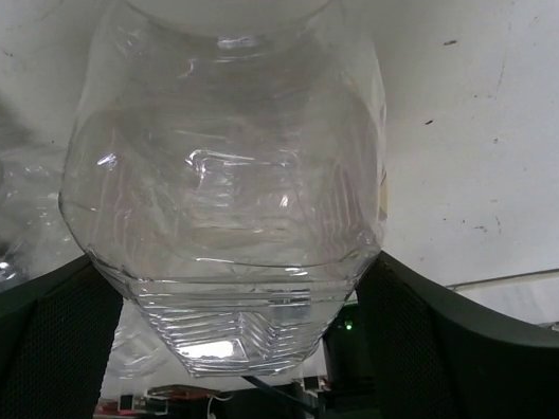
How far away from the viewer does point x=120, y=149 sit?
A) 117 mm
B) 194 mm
A)
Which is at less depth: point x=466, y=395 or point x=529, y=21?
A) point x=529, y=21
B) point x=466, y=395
B)
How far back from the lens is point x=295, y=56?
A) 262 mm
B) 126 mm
B)
